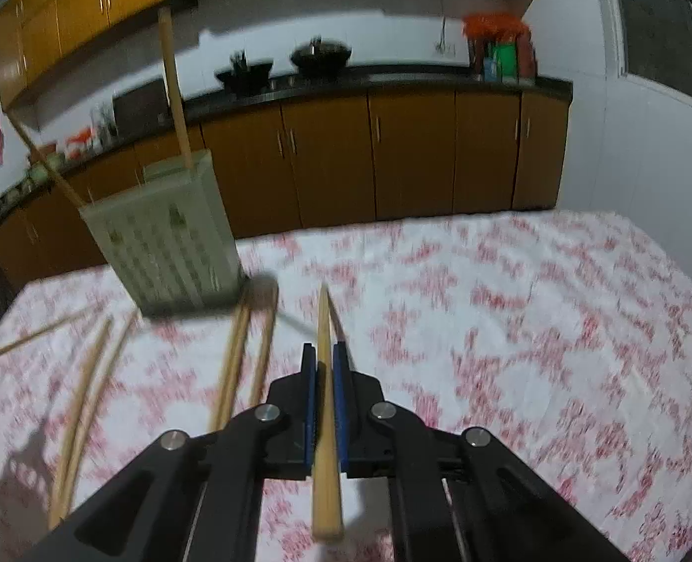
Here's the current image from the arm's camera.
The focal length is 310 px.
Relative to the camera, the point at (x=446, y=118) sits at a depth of 4 feet.
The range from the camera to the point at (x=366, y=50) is 5 feet.
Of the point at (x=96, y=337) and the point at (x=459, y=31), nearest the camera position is the point at (x=96, y=337).
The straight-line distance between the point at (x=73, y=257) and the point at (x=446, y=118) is 8 feet.
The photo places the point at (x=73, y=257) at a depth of 5 feet.
